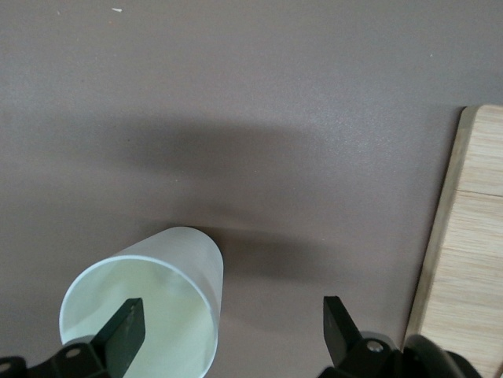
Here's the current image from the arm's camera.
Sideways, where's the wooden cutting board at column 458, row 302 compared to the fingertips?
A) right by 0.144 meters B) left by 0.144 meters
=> A
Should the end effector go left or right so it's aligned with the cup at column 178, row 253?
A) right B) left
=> B
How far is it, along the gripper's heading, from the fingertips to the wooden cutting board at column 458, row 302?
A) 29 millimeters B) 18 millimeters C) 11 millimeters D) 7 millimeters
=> A
